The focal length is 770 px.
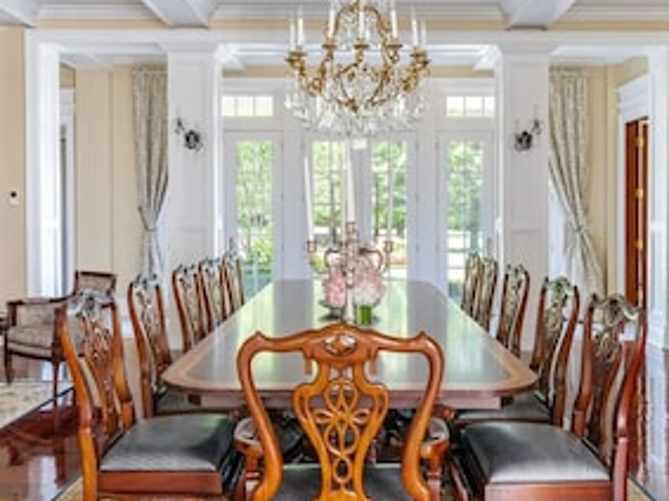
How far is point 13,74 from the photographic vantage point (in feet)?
22.1

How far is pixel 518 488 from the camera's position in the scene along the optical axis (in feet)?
7.39

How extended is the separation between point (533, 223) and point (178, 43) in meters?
3.50

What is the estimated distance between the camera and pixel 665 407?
478 centimetres

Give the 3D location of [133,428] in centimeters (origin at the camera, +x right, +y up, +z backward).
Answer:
(-68, -60, -265)

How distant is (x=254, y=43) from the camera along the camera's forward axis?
6694 mm

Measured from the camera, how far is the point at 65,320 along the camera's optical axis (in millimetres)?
2465

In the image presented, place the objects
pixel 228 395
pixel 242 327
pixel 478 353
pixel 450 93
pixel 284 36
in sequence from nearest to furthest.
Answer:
pixel 228 395, pixel 478 353, pixel 242 327, pixel 284 36, pixel 450 93

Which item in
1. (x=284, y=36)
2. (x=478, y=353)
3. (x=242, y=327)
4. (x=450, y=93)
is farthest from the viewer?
(x=450, y=93)

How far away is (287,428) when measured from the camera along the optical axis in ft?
12.4

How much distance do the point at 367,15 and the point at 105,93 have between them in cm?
510

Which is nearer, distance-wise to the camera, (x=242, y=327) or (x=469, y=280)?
(x=242, y=327)

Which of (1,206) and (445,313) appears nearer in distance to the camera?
(445,313)

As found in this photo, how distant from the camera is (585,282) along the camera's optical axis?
8.28 metres

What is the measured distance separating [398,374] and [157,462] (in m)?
0.79

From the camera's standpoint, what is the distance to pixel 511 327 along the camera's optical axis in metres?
3.54

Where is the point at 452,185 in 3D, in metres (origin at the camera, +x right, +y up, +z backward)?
(1.32, 0.73, -8.45)

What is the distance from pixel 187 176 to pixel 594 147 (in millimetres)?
4429

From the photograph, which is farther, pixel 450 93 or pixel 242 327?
pixel 450 93

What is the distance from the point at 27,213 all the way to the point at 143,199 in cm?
171

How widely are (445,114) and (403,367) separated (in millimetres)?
6332

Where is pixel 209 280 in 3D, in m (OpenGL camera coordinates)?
(-0.67, -0.15, -4.18)

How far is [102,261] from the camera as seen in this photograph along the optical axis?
8.45 meters
